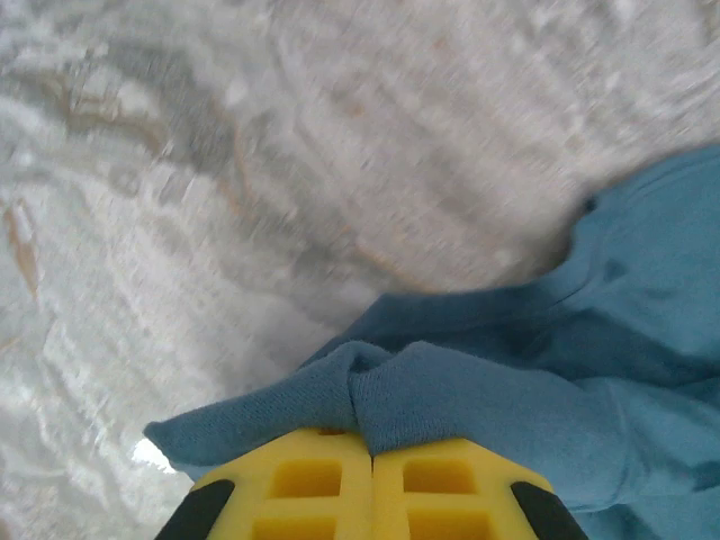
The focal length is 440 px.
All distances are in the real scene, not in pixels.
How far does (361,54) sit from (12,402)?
26.6 cm

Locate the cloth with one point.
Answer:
(473, 394)

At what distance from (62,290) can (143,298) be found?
0.137ft

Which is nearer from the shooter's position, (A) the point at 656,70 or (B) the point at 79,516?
(B) the point at 79,516

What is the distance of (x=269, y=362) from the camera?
0.245m

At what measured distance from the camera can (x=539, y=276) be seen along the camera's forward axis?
0.852 ft

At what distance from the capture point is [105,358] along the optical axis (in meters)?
0.236

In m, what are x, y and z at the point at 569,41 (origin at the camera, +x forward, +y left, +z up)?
(0.260, -0.122, 0.137)

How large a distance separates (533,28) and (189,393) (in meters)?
0.288

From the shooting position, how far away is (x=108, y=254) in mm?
235

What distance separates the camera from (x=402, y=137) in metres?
0.251

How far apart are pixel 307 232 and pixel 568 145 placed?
0.535 feet

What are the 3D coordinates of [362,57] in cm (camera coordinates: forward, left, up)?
(24.7, 0.2, 12.0)

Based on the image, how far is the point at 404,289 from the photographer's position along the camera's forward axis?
0.828 ft

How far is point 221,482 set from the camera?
6.4 cm

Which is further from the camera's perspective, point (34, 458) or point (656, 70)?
point (656, 70)

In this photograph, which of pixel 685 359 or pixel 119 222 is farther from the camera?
pixel 685 359

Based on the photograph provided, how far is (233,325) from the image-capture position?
242 mm
